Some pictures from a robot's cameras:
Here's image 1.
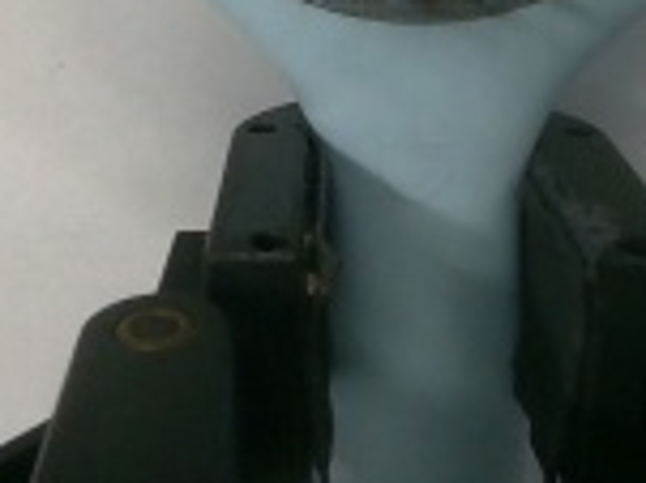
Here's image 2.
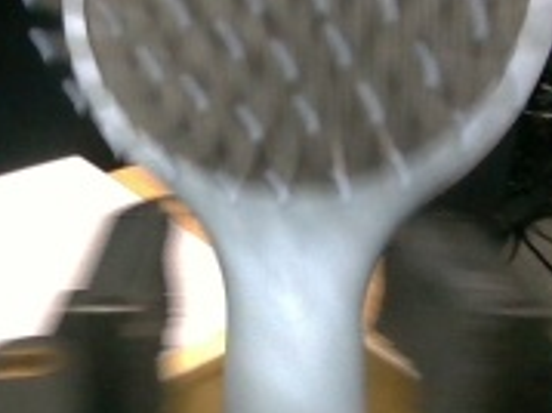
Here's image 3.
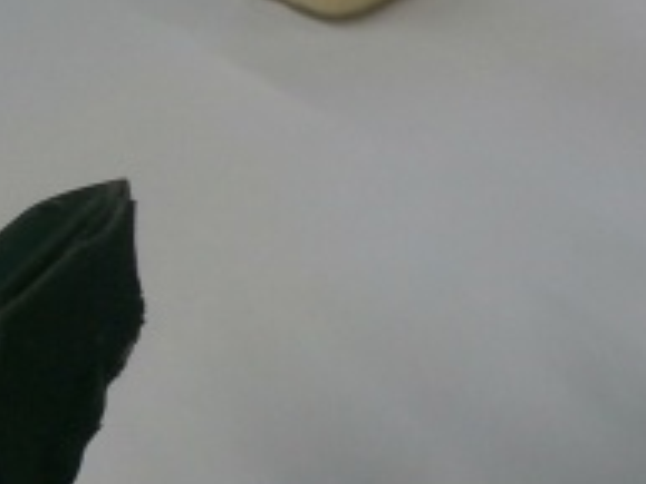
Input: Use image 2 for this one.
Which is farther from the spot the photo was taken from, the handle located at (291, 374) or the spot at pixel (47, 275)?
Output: The farther one is the spot at pixel (47, 275).
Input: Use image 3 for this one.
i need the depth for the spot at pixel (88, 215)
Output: The camera is 8.1 cm from the spot at pixel (88, 215).
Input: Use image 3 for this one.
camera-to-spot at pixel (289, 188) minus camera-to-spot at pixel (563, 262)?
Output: Roughly 4.0 cm farther from the camera.
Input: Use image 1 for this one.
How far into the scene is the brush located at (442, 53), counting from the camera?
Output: Roughly 8.1 cm.
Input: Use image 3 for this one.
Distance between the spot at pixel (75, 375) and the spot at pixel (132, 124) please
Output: Around 23.3 cm.
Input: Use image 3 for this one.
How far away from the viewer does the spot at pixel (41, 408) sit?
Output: About 7.3 cm.
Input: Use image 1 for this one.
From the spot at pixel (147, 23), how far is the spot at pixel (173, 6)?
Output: 0.4 cm
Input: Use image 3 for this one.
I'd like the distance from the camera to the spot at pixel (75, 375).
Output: Close to 7.8 cm.
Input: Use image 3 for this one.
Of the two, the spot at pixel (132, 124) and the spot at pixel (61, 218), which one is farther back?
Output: I think the spot at pixel (132, 124).
